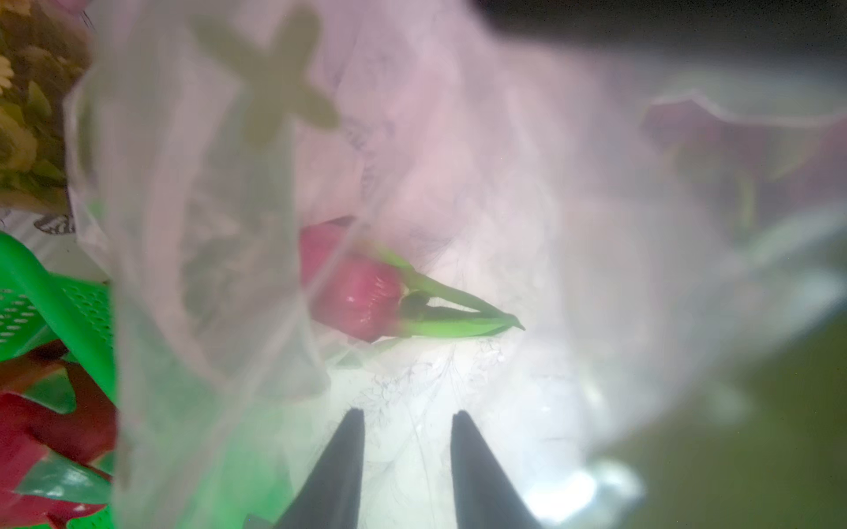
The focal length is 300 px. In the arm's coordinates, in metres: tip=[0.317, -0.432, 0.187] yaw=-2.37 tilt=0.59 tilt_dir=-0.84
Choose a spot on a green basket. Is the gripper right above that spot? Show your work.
Green basket: at (69, 309)
Where the gripper would land: (404, 343)
Gap right in the image ~ -0.204 m
Gap up in the image ~ 0.031 m
Image right, in the arm's axes = (cos(yaw), sin(yaw)) = (cos(-2.37), sin(-2.37)) = (-0.717, -0.697)
Image up, in the arm's axes = (-sin(yaw), cos(yaw)) = (0.697, -0.717)
Move = gap right * image right + gap up * image up = -0.204 * (-0.717, -0.697) + 0.031 * (0.697, -0.717) = (0.168, 0.120) m
Target = tip + move = (0.317, -0.432) + (0.168, 0.120) = (0.485, -0.312) m
Distance to move = sqrt(0.168**2 + 0.120**2) = 0.206 m
Lined up (within 0.02 m)? 0.206 >= 0.02, so no
